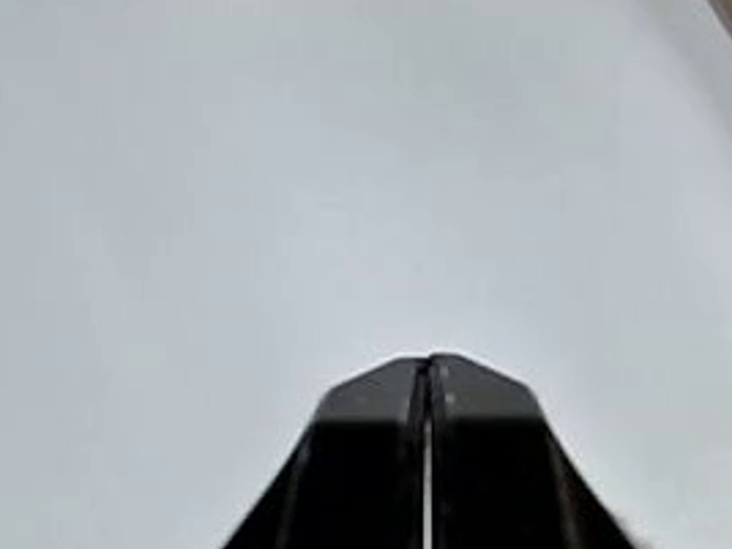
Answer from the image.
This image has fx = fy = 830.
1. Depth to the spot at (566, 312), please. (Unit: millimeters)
132
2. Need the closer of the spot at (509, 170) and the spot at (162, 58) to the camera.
spot at (509, 170)
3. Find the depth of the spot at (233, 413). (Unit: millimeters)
141
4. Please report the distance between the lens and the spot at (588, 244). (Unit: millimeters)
137
